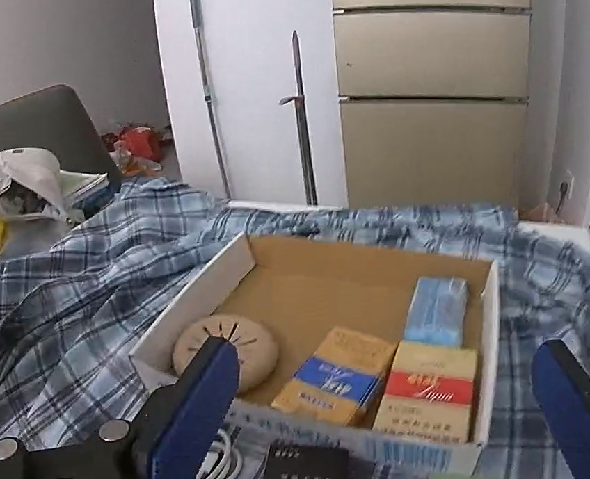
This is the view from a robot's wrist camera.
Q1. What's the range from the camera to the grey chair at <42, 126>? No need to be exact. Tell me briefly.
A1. Maybe 0.94 m.

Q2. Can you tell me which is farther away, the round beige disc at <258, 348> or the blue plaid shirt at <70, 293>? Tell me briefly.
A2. I think the blue plaid shirt.

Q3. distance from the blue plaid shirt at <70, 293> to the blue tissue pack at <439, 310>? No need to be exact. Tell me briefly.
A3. It's about 0.37 m.

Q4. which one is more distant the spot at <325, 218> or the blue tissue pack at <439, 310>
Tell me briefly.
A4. the spot at <325, 218>

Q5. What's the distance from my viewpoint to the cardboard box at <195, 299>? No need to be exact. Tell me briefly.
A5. I'd say 0.35 m.

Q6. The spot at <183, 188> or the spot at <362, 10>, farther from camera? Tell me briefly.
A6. I think the spot at <362, 10>.

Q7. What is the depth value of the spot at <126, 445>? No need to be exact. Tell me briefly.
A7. I'd say 0.07 m.

